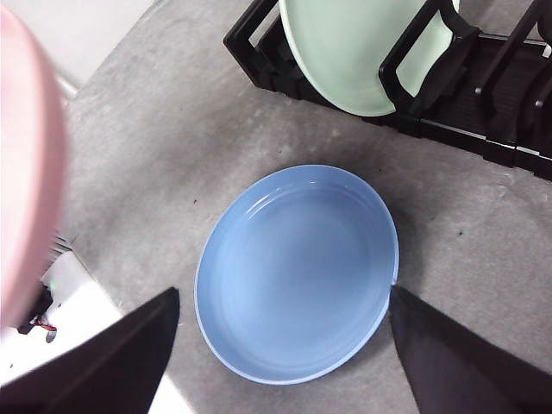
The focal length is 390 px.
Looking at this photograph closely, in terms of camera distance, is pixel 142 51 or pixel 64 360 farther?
pixel 142 51

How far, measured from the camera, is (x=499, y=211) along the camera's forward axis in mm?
303

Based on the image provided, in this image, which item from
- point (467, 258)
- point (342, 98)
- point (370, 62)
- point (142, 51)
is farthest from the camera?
point (142, 51)

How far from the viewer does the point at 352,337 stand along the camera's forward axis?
11.87 inches

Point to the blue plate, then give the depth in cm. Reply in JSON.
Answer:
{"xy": [297, 272], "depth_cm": 35.7}

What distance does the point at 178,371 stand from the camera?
0.374 m

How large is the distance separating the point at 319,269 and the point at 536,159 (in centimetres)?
18.9

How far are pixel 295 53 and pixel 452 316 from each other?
228 millimetres

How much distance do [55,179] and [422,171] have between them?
28.5cm

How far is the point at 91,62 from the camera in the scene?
1.432m

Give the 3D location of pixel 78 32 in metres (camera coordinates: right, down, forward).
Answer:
(-0.712, -0.607, 1.363)

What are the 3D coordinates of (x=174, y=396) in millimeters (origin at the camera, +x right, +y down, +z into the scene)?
(-101, 178, 365)

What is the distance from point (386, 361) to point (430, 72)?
25.6 centimetres

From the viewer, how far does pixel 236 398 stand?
13.15 inches

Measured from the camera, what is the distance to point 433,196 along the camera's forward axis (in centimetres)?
33.4

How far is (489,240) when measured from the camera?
29.7 cm

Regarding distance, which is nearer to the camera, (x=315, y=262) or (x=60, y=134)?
(x=60, y=134)

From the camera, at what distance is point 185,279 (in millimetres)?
425
